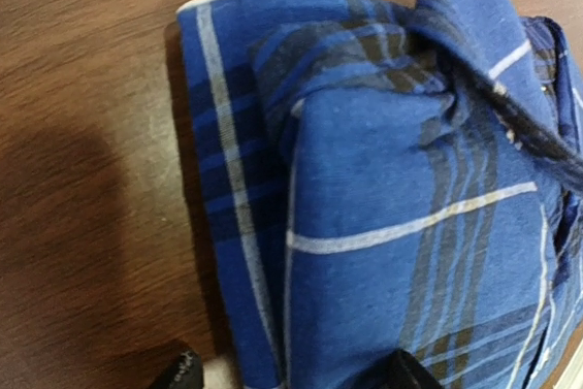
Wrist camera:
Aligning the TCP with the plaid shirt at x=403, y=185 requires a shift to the right.
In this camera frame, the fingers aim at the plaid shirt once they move up.
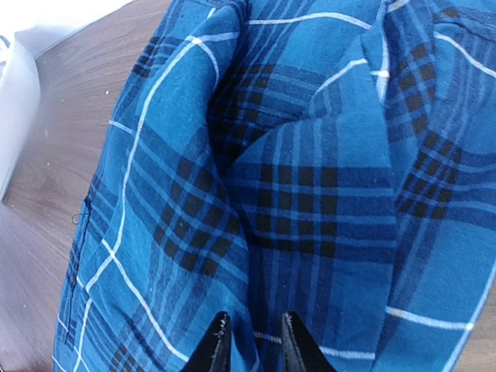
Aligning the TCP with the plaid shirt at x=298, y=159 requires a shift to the right.
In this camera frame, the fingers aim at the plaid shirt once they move up.
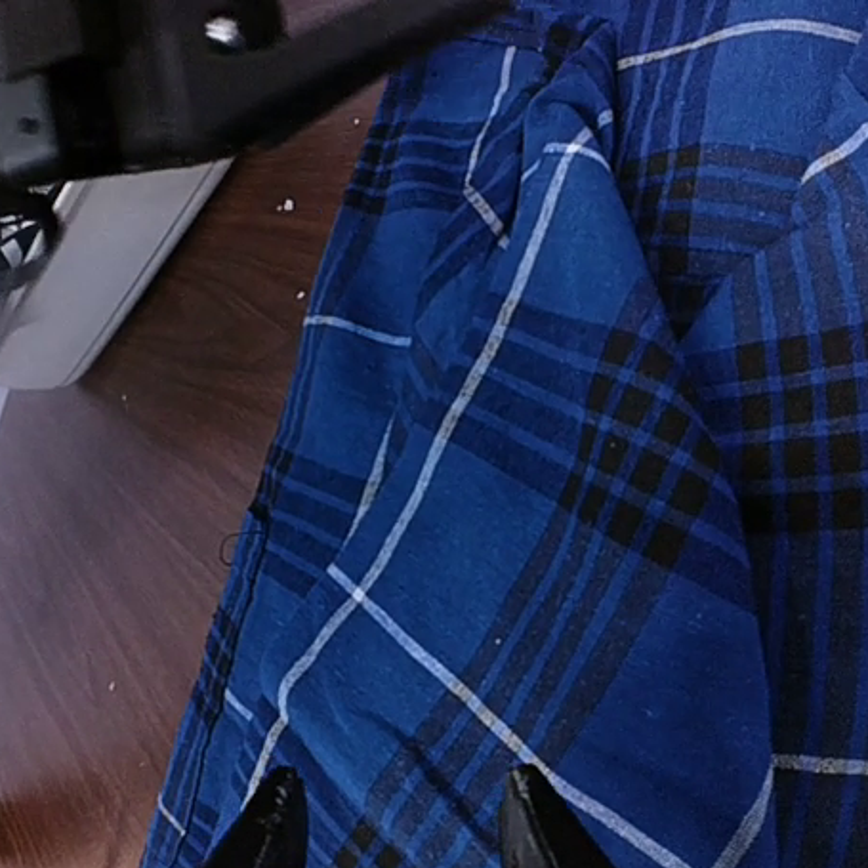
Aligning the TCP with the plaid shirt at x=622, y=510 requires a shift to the right.
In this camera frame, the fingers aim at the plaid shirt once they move up.
